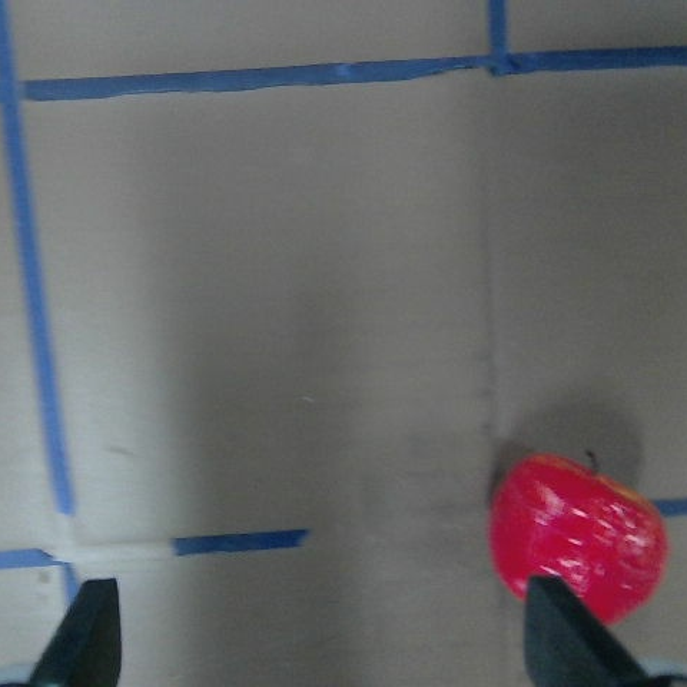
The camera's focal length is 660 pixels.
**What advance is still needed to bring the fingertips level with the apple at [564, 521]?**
Roughly 15.5 cm ahead of the tips.

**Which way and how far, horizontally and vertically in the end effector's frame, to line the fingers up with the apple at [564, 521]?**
Move 12.7 cm right and 4.4 cm down.

